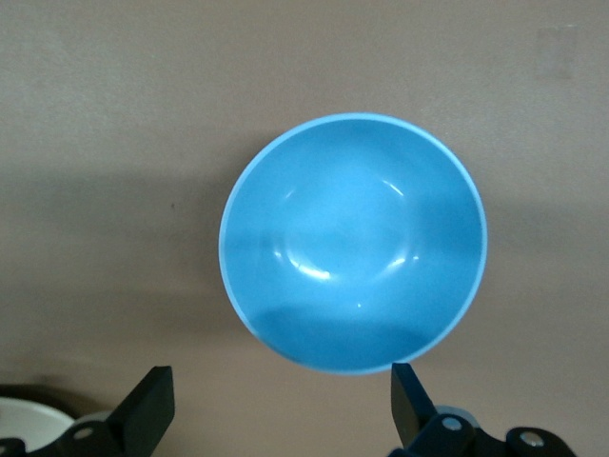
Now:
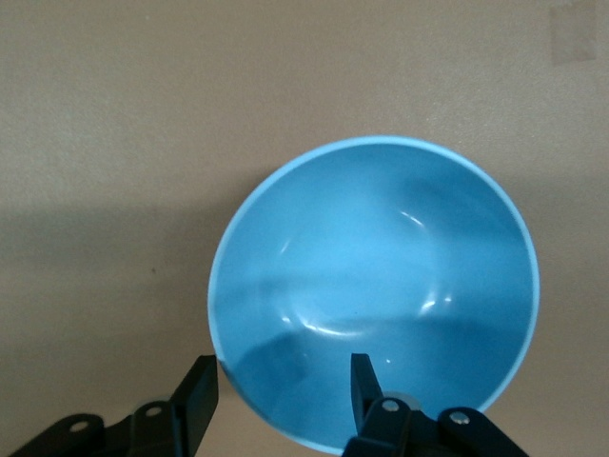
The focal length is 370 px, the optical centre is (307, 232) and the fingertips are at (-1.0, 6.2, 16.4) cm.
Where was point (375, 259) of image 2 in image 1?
[359, 219]
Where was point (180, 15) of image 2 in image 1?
out of view
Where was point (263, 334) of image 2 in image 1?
[263, 276]
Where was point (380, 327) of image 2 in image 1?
[356, 276]
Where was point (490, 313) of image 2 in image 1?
[446, 275]
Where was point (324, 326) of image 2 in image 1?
[311, 271]
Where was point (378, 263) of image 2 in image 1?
[361, 222]
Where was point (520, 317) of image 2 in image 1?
[466, 282]
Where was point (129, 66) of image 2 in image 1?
[176, 28]
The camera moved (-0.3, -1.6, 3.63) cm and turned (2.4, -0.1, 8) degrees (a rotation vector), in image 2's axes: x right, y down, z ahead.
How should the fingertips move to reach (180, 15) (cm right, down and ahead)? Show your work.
In image 1: out of view, so can't triangulate
Depth: about 18.0 cm
Right of the camera: about -6.3 cm
Down from the camera: about -10.7 cm
From the fingertips = (right, down, depth) - fingertips = (-6.3, -10.7, 18.0) - (-1.0, 6.2, 16.4) = (-5.3, -16.9, 1.6) cm
Between the fingers? no
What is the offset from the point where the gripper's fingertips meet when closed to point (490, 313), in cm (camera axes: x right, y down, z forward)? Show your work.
In image 1: (446, 275)
Lens distortion: small
Without the rotation = (446, 275) rotated by (-2.4, 0.1, -8) degrees = (453, 271)
Shift in y = 271 - 313 = -42 px
Pixels from centre = 271 - 232 = 39 px
Depth = (focal length * move down - pixels from centre * move ahead) / shift = (370 * (-1.6) - 39 * 3.63) / (-42) = (-592 - 141.57) / (-42) = -733.57 / (-42) = 17.5 cm
Right of the camera = (x - centre x) * depth / focal length = (490 - 307) * 17.5 / 370 = 8.7 cm
Down from the camera = (y - centre y) * depth / focal length = (313 - 232) * 17.5 / 370 = 3.8 cm
From the fingertips = (right, down, depth) - fingertips = (8.7, 3.8, 17.5) - (-1.0, 6.2, 16.4) = (9.7, -2.4, 1.1) cm
Between the fingers? no
